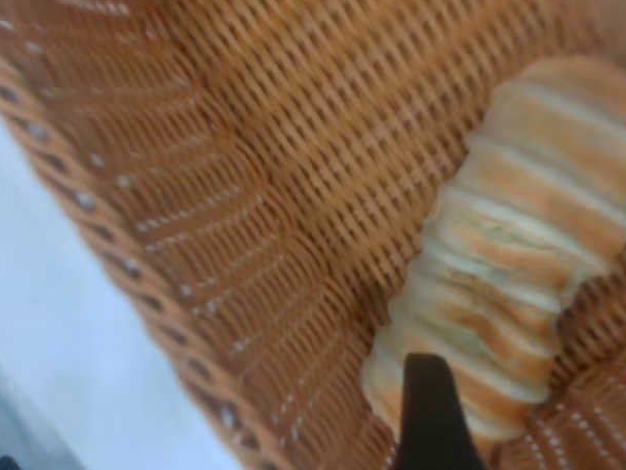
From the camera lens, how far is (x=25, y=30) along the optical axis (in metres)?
0.206

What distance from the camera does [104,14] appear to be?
0.785ft

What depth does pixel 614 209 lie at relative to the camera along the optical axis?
0.673ft

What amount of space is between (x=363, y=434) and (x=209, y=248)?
92mm

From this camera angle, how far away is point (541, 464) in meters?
0.224

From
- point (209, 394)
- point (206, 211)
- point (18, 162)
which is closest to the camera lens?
point (209, 394)

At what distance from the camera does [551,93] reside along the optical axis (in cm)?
21.0

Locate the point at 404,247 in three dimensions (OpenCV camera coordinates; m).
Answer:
(0.038, 0.005, 0.262)

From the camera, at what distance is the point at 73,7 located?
0.227 m

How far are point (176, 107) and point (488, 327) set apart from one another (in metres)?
0.144

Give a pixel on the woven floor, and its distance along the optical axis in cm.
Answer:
(187, 194), 23.0 cm

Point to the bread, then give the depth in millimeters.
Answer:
[519, 247], 208 millimeters

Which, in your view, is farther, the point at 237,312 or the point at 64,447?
the point at 64,447

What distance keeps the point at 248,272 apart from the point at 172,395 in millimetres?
98

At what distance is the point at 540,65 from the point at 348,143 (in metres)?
0.079

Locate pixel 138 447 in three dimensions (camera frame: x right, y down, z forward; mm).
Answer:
(-85, 103, 306)

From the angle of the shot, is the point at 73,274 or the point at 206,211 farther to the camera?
the point at 73,274

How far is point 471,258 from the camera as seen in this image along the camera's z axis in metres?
0.214

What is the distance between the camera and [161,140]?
0.767ft
